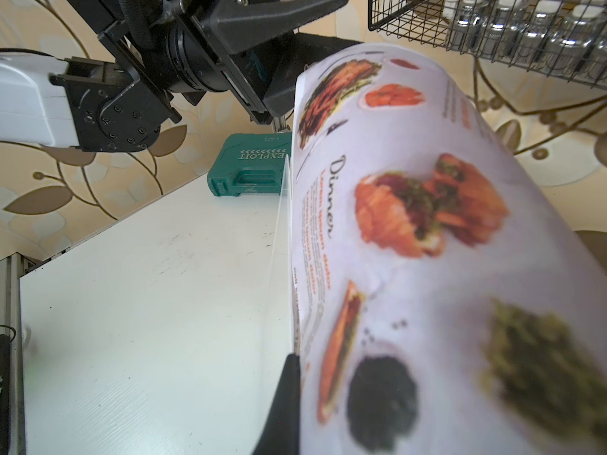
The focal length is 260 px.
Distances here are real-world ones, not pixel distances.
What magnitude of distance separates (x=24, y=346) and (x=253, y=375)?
420 mm

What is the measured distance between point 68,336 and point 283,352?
1.269 ft

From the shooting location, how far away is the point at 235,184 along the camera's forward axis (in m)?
0.596

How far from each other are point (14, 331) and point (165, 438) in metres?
0.353

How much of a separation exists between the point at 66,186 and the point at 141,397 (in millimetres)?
482

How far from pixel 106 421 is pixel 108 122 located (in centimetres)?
38.6

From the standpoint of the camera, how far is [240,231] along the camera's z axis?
1.792 ft

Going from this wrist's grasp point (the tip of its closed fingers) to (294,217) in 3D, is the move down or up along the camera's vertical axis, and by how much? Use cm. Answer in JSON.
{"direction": "up", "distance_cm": 5.3}

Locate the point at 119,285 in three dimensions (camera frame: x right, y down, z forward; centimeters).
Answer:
(-36.4, 10.7, 49.5)

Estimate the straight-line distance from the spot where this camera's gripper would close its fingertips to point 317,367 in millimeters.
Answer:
33

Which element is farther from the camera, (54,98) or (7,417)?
(7,417)

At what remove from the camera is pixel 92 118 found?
0.210 meters

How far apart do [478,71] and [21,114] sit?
500 mm

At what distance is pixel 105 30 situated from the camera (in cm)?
17.1

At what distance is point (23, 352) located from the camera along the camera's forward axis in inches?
17.05

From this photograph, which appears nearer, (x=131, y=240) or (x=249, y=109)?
(x=249, y=109)

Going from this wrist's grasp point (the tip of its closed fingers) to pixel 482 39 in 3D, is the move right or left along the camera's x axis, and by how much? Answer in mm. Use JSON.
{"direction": "right", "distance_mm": 138}

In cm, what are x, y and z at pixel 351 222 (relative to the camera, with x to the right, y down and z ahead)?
(1.4, -0.1, 7.4)

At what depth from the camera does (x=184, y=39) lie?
6.41 inches

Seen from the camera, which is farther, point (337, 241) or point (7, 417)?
point (7, 417)

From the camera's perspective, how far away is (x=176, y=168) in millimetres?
722

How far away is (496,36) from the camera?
0.622ft

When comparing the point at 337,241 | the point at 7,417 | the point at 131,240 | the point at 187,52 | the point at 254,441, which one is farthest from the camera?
the point at 131,240

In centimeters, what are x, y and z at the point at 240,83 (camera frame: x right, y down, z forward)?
(-4.3, -9.2, 17.2)

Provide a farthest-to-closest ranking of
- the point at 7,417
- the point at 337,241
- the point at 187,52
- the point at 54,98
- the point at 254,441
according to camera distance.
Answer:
the point at 7,417 → the point at 254,441 → the point at 54,98 → the point at 187,52 → the point at 337,241

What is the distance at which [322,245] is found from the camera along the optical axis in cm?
8.0

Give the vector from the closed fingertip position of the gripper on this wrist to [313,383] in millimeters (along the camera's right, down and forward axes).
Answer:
(4, -12, -30)
